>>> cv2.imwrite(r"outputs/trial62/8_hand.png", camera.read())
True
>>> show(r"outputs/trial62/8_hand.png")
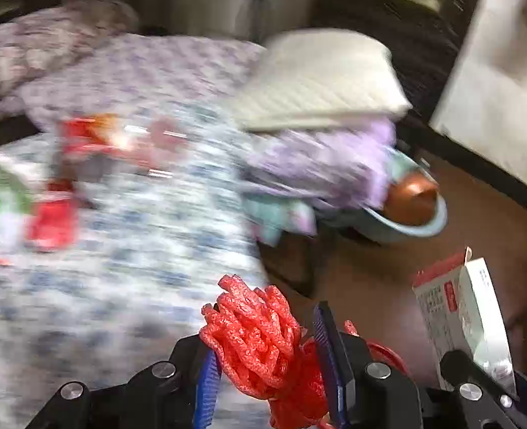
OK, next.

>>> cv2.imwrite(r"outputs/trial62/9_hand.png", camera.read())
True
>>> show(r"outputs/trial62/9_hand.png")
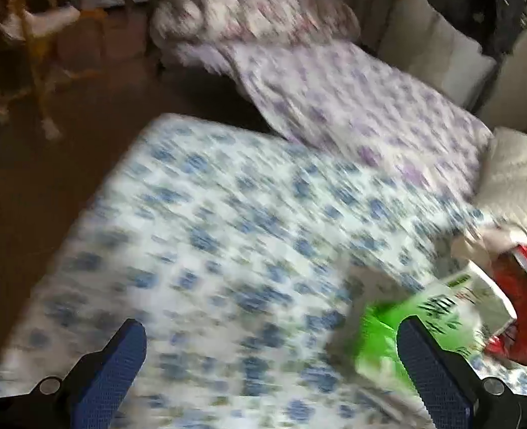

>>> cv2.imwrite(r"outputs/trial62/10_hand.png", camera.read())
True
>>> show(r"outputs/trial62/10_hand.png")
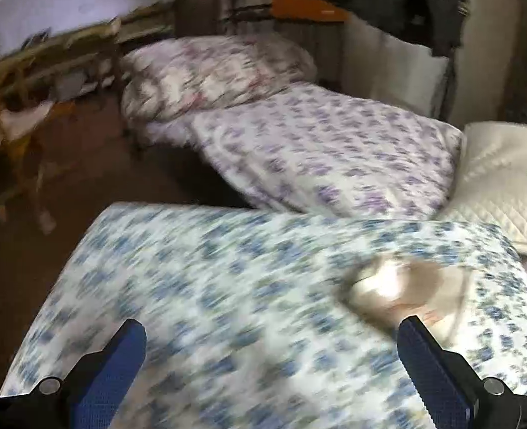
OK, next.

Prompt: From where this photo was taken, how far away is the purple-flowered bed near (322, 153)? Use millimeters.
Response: 766 mm.

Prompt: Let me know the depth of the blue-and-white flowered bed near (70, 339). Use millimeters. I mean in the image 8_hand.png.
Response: 195 mm.

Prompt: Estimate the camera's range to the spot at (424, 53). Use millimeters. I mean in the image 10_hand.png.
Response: 1130 mm.

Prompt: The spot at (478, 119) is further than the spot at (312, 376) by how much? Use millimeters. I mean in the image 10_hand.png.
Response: 847 mm.

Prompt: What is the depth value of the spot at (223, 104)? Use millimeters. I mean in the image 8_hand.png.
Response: 603 mm.

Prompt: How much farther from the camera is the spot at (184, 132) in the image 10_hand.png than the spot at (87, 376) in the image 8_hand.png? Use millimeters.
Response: 837 mm.

